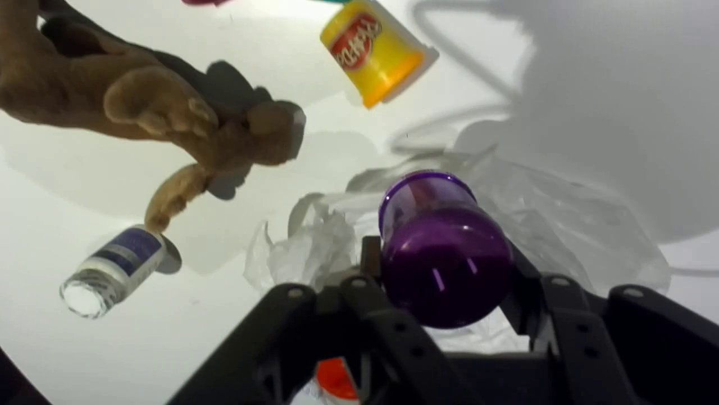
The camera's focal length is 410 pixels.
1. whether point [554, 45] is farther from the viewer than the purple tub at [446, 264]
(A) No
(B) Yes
(B)
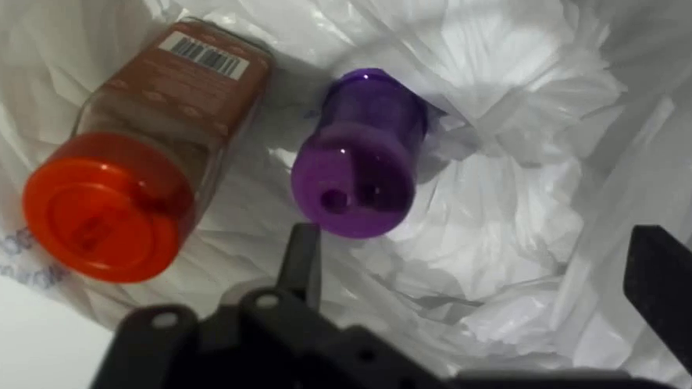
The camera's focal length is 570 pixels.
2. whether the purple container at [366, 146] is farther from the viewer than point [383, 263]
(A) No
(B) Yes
(A)
